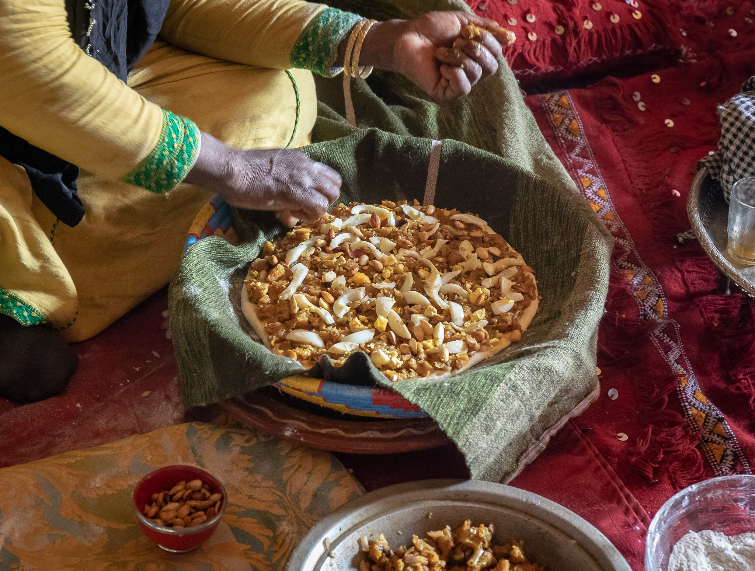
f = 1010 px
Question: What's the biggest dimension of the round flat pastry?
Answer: Approximately 33.0 cm

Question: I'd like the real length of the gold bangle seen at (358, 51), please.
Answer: Approximately 7.0 cm

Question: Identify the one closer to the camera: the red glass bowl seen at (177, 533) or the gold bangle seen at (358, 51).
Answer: The red glass bowl

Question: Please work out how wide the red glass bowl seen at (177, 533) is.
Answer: Approximately 9.0 cm

